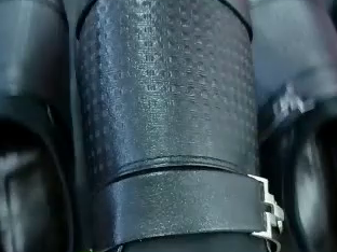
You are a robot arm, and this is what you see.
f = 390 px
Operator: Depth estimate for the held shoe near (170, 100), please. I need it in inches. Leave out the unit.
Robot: 5.1
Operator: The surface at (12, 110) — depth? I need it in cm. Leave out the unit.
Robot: 19.0
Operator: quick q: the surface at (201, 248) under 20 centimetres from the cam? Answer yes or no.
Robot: Yes
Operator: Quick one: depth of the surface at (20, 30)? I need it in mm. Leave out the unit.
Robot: 227
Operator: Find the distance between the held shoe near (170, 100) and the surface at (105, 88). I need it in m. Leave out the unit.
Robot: 0.026
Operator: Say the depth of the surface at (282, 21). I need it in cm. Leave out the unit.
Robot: 27.2
